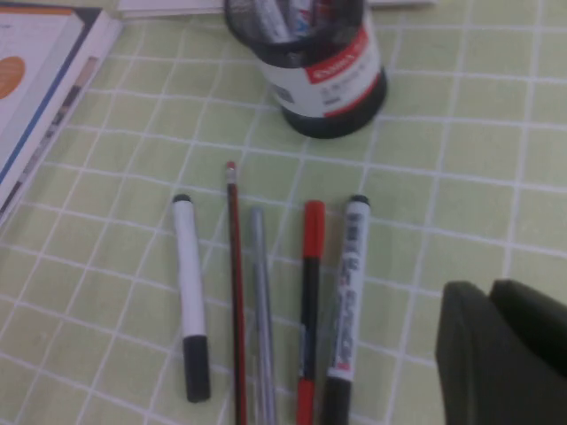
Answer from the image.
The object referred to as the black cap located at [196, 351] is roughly 3.9 centimetres long.
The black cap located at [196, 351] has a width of 1.5 centimetres.
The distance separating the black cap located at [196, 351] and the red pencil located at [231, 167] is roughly 14.2 centimetres.
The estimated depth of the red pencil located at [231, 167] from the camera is 40.7 centimetres.
